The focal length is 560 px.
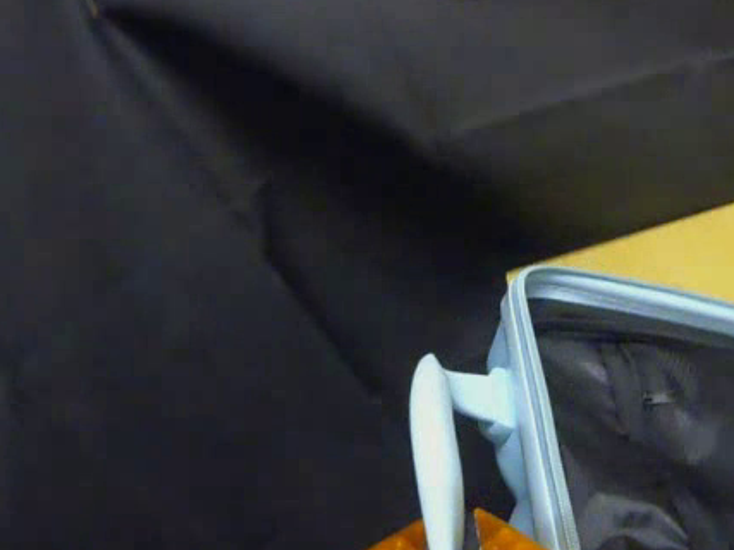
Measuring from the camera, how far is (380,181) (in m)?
0.55

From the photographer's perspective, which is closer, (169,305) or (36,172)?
(36,172)

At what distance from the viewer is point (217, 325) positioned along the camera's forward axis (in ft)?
1.70

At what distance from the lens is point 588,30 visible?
0.44 m

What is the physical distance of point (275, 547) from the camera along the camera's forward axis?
522 mm

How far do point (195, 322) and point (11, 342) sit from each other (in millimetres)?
183

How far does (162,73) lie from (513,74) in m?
0.34

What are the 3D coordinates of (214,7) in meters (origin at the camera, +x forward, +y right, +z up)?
(0.450, -0.157, 0.286)

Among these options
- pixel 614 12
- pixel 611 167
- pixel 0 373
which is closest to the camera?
pixel 0 373

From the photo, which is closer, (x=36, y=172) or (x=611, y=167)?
(x=36, y=172)

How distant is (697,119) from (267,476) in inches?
24.12

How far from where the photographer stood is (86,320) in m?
0.43

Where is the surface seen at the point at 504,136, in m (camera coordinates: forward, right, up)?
(0.506, 0.131, 0.155)

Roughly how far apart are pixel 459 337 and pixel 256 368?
0.813 ft

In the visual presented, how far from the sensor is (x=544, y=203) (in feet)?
1.76

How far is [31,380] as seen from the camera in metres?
0.38

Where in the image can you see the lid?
(703,485)

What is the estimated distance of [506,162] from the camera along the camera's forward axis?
1.707 feet
